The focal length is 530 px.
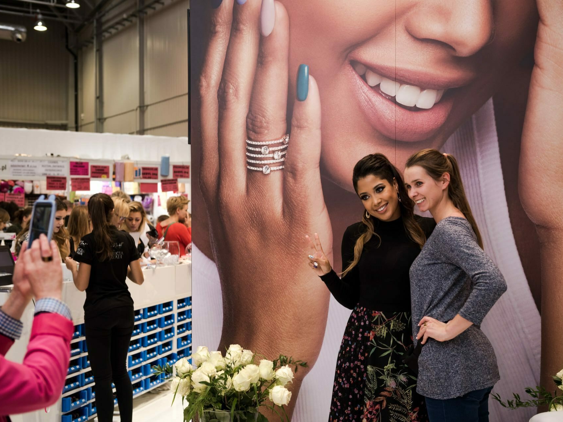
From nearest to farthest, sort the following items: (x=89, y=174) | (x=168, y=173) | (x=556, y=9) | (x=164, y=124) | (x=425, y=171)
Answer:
(x=425, y=171) < (x=556, y=9) < (x=89, y=174) < (x=168, y=173) < (x=164, y=124)

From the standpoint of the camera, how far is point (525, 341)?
8.39 ft

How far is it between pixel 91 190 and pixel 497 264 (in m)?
8.93

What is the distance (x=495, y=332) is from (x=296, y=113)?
153cm

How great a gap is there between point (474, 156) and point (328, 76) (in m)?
0.89

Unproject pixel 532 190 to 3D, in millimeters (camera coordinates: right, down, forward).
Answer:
(1179, -98, 2504)

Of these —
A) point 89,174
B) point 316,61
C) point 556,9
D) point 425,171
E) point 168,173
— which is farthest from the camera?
point 168,173

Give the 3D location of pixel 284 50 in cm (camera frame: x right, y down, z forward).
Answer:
(2, -91, 301)

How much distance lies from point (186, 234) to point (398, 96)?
11.5 feet

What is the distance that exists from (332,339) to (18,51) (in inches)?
693

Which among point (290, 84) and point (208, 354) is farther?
point (290, 84)

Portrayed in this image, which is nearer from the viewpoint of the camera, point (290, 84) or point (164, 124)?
point (290, 84)

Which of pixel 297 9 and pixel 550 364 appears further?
pixel 297 9

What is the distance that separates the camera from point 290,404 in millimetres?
3051

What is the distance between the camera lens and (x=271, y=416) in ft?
10.0

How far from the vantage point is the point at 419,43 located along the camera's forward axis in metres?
2.69

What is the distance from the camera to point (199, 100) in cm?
324

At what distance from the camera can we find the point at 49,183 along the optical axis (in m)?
6.47

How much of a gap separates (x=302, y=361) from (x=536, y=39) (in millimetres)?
2009

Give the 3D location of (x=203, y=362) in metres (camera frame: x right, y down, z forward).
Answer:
(-0.30, 0.59, 2.07)

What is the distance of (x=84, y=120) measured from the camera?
18188mm

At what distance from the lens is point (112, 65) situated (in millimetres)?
16313

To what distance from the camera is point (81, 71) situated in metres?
18.1
